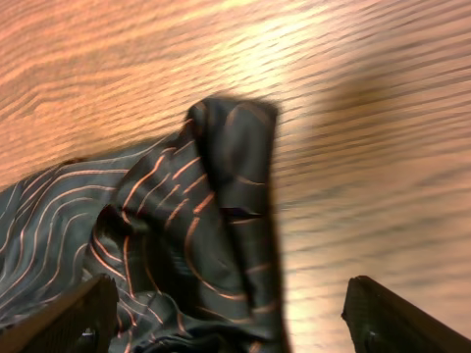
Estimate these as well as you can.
Query: to reach the lined fabric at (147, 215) do the jaws go right? (Y/N)
Result: N
Query: how far do the fingers have to go forward to get to the lined fabric
Result: 7.4 cm
